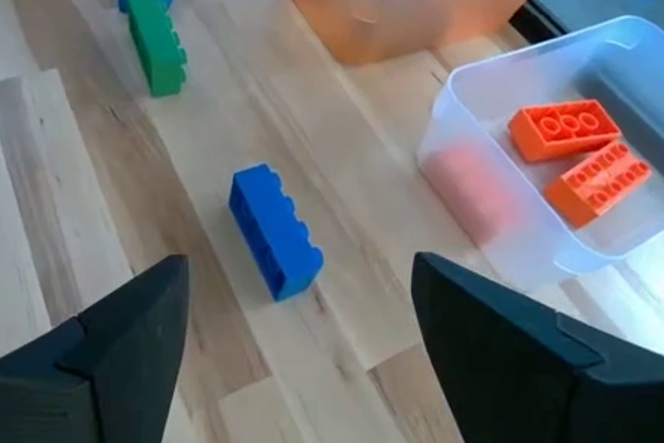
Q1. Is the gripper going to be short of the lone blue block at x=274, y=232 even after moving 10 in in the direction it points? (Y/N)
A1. N

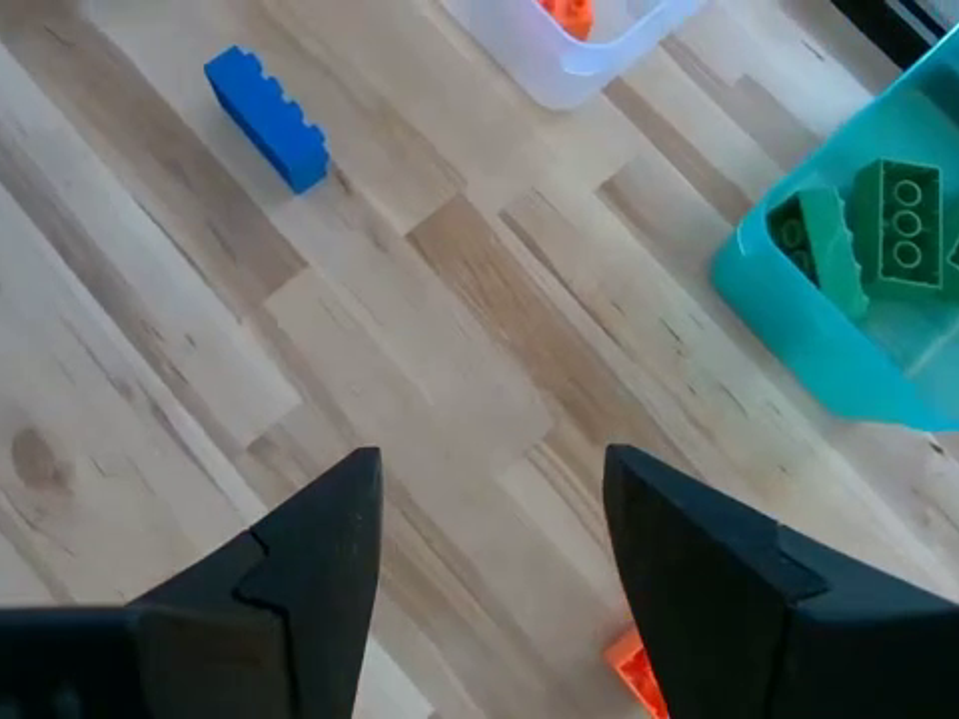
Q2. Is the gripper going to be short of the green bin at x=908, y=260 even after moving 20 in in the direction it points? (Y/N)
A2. N

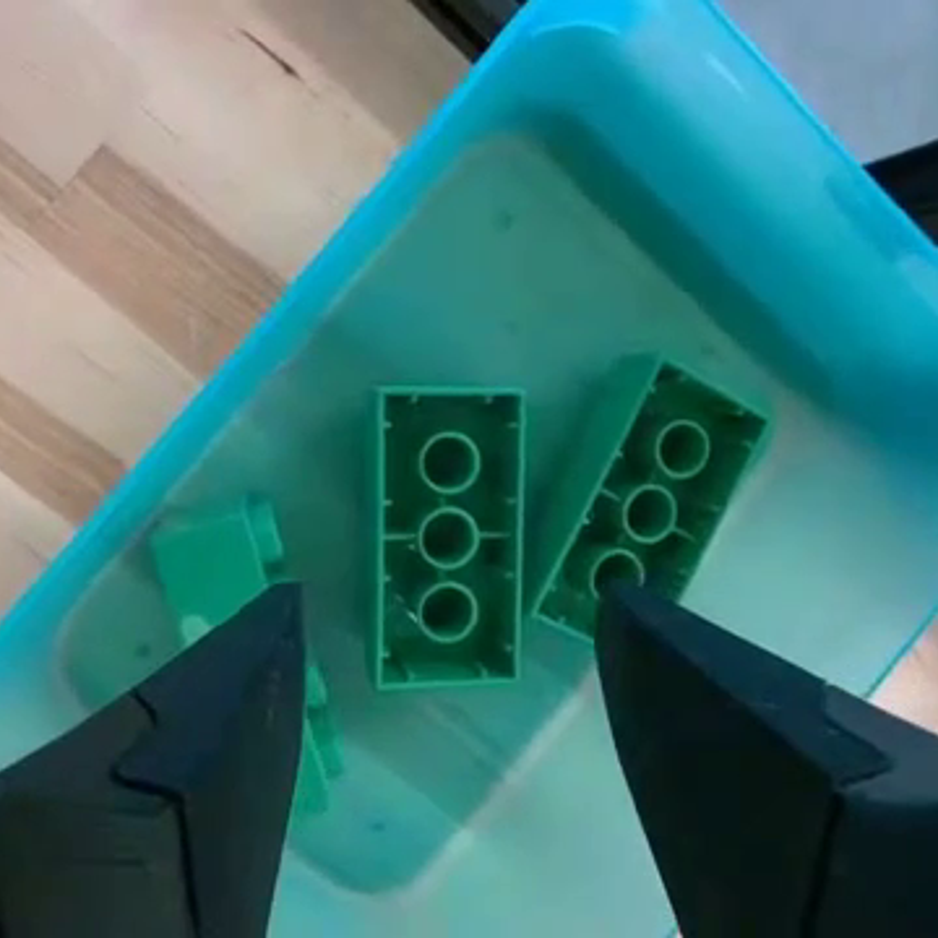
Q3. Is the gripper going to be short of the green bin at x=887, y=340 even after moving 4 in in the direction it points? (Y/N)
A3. N

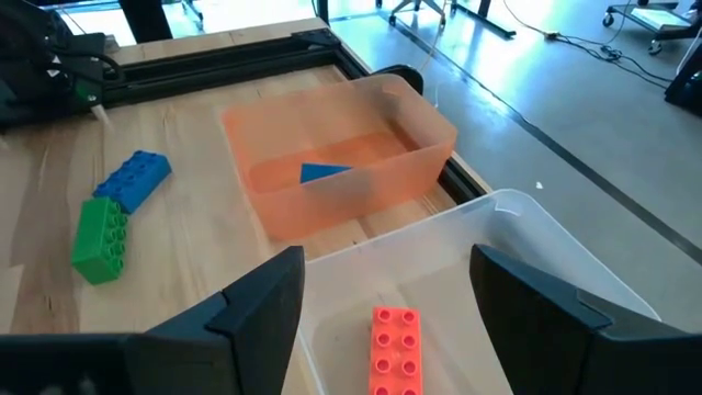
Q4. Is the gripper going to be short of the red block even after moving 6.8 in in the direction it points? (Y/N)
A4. N

